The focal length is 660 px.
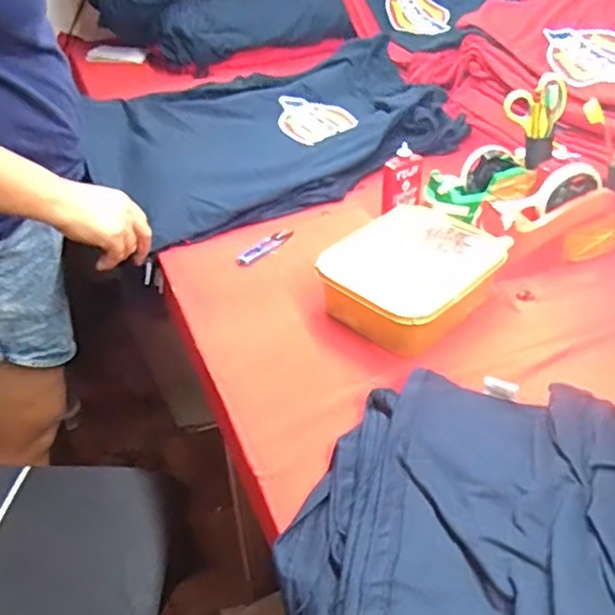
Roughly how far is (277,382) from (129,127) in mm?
713

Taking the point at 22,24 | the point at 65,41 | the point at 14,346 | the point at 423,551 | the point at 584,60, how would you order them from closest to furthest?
the point at 423,551
the point at 22,24
the point at 14,346
the point at 584,60
the point at 65,41

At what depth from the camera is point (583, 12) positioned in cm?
113.9

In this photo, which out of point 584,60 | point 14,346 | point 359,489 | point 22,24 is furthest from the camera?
point 584,60

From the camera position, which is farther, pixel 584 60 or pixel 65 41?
pixel 65 41

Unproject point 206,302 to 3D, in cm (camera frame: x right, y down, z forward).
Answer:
(-12.6, -0.6, 82.4)

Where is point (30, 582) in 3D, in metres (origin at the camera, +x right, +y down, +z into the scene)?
(-0.306, 0.305, 0.727)

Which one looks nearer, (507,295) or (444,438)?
(444,438)

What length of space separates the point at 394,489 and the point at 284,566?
0.115m

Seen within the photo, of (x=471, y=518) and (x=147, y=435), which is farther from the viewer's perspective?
(x=147, y=435)

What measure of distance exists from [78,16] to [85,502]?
1.378 metres

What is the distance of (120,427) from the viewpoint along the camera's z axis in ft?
5.797

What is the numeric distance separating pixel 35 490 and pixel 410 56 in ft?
3.492

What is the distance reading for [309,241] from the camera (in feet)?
3.063

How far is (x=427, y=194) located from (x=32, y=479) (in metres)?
0.659

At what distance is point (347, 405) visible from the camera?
685 millimetres

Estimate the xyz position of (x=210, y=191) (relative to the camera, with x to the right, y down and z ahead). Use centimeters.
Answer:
(-15.0, -18.0, 102.1)

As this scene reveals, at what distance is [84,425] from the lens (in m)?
1.735

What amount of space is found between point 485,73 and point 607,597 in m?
0.950

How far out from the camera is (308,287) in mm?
850

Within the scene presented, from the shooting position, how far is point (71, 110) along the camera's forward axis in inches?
36.24

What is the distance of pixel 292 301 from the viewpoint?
0.834 metres

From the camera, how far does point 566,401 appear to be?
2.055 feet
